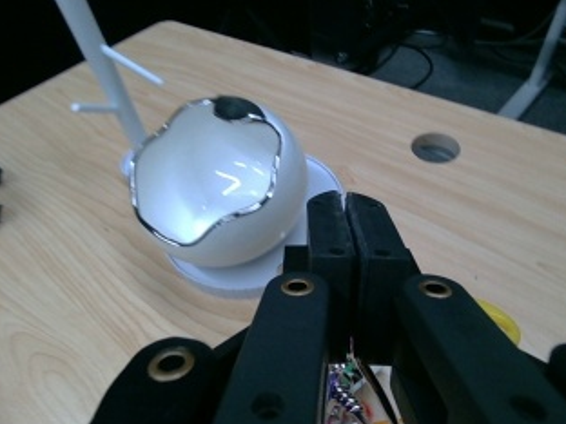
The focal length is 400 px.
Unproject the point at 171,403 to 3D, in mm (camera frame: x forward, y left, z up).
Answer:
(52, 14, -25)

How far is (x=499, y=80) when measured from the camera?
5.083ft

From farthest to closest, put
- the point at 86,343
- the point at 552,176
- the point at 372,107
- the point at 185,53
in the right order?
1. the point at 185,53
2. the point at 372,107
3. the point at 552,176
4. the point at 86,343

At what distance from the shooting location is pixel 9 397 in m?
0.294

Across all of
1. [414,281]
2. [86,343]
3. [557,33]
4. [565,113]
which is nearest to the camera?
[414,281]

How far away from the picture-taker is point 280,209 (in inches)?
10.65

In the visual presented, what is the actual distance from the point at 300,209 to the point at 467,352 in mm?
241

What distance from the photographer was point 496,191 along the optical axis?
35.4cm

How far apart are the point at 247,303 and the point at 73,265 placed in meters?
0.170

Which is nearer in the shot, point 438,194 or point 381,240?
point 381,240

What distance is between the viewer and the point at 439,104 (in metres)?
0.451

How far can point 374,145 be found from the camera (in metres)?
0.418

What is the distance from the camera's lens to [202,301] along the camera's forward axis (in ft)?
1.057

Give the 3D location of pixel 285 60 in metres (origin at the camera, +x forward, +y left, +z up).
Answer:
(0.560, -0.005, 0.215)

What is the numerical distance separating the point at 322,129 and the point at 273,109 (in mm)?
75

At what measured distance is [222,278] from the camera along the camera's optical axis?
1.041 ft

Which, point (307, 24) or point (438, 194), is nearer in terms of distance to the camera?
point (438, 194)

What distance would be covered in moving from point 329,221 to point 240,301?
0.236 meters

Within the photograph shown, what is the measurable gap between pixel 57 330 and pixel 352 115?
0.361 m

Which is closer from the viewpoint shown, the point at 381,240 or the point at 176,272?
the point at 381,240

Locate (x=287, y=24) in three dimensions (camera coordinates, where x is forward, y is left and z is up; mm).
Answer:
(1618, -21, 772)

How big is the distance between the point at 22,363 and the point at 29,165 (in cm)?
25.4

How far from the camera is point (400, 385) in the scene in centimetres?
7.5
